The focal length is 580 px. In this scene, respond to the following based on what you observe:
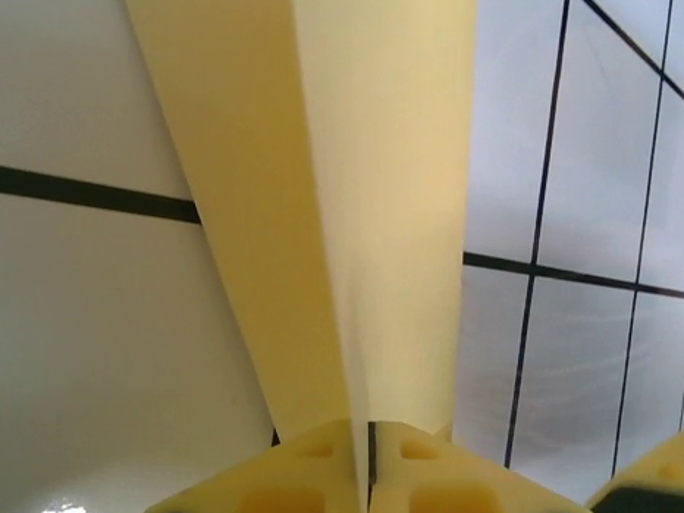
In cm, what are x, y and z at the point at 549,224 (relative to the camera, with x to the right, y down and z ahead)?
(7.2, -1.1, 20.0)

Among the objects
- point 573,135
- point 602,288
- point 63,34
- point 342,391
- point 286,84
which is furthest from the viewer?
point 602,288

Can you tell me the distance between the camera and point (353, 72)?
4.94 inches

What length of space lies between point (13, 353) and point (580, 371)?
204 millimetres

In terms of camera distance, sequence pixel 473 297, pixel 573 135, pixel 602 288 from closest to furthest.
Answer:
pixel 473 297, pixel 573 135, pixel 602 288

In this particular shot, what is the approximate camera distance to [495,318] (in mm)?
181

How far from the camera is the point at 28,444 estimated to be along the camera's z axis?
91 mm

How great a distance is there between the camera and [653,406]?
11.70 inches

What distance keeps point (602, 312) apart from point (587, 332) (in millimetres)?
15

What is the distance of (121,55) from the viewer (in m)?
0.094

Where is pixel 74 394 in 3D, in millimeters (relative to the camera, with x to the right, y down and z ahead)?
(-43, 22, 95)

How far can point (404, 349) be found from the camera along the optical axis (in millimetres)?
149

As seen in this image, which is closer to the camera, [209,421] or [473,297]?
[209,421]

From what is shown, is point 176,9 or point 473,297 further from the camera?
point 473,297

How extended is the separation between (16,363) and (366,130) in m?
0.082

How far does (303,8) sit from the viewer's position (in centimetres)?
11.4

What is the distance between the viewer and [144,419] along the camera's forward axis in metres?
0.104

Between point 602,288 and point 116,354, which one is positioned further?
point 602,288

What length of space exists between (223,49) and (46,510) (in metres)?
0.082

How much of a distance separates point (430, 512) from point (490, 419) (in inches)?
4.77

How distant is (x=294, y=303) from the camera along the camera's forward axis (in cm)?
12.0

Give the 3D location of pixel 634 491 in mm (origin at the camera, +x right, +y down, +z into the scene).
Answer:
(59, 47, 115)

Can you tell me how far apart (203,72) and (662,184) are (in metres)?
0.253
